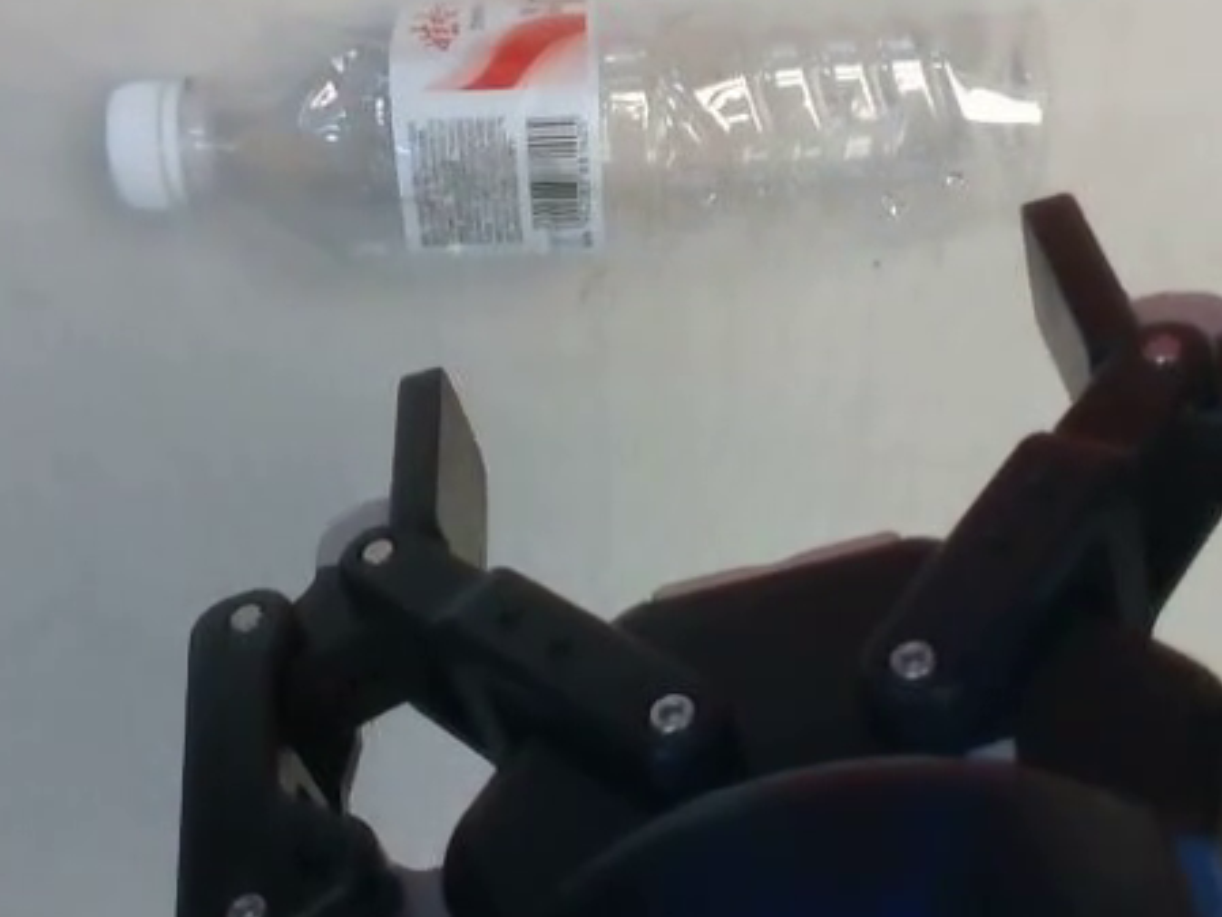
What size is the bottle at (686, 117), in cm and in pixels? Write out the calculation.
True size: about 22.6 cm
Edge pixels: (107, 143), (1042, 102)
Size in the image = sqrt((1042 - 107)^2 + (143 - 102)^2) = 936 px
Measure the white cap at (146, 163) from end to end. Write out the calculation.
True size: about 3.1 cm
Edge pixels: (146, 80), (146, 210)
Size in the image = 210 - 80 = 130 px
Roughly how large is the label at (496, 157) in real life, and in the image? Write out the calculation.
True size: about 5.8 cm
Edge pixels: (496, 1), (496, 248)
Size in the image = 248 - 1 = 247 px
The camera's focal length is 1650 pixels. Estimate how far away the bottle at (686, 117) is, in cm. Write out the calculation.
Distance from the camera = focal length * true size / size in the image = 1650 * 22.6 / 936 = 39.8 cm
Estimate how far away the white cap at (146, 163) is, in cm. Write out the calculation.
Distance from the camera = focal length * true size / size in the image = 1650 * 3.1 / 130 = 39.3 cm
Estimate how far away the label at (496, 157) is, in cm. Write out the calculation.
Distance from the camera = focal length * true size / size in the image = 1650 * 5.8 / 247 = 38.7 cm
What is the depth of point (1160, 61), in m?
0.44
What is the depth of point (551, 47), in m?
0.38
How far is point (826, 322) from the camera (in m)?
0.48
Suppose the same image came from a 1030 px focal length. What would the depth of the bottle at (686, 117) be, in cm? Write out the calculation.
Distance from the camera = focal length * true size / size in the image = 1030 * 22.6 / 936 = 24.9 cm
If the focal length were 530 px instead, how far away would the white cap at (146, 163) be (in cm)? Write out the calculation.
Distance from the camera = focal length * true size / size in the image = 530 * 3.1 / 130 = 12.6 cm
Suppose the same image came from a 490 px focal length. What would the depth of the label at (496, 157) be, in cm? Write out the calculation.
Distance from the camera = focal length * true size / size in the image = 490 * 5.8 / 247 = 11.5 cm
